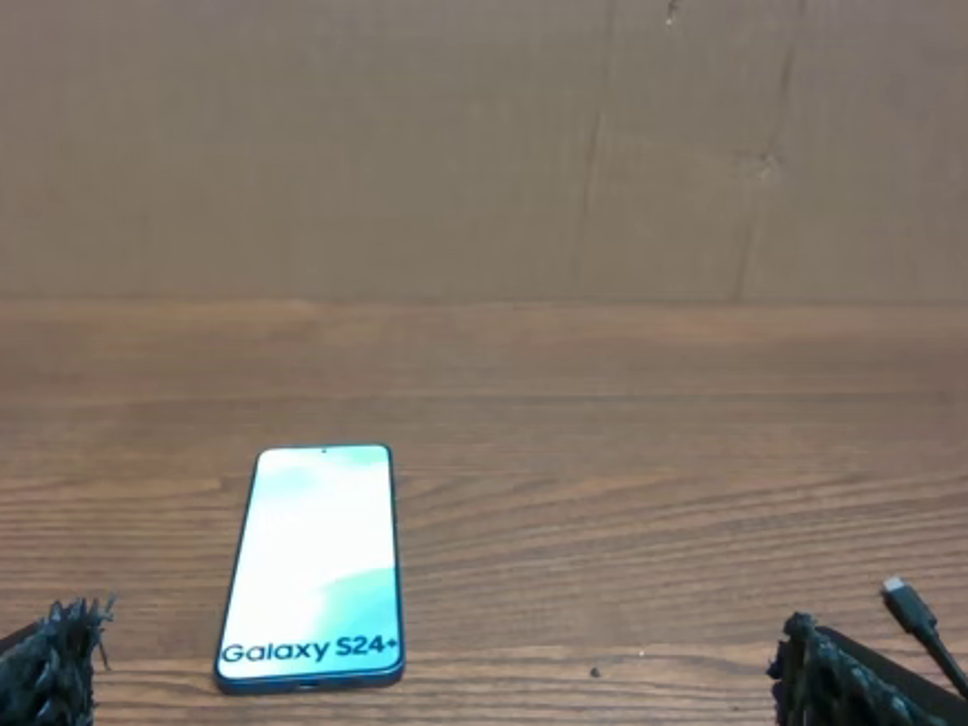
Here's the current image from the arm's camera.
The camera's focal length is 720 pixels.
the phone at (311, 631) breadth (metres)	0.073
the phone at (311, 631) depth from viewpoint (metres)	0.298
